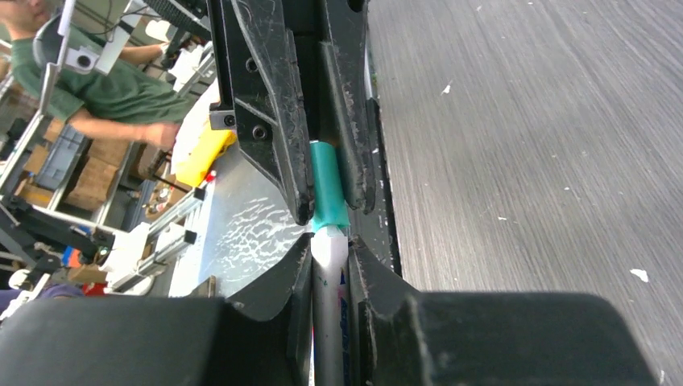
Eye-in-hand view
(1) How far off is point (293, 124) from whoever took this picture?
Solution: about 11.1 cm
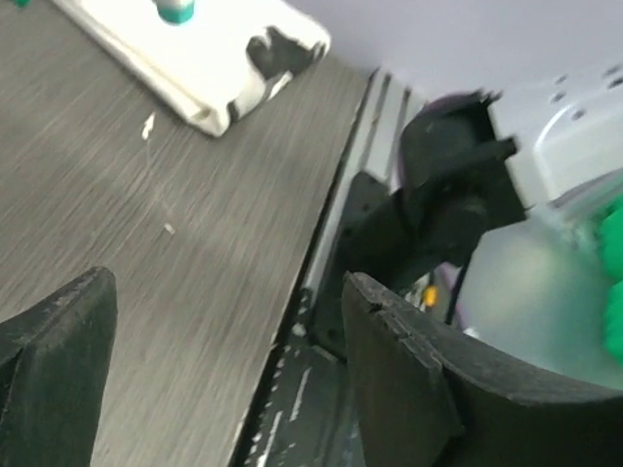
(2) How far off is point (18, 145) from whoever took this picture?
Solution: about 33.2 cm
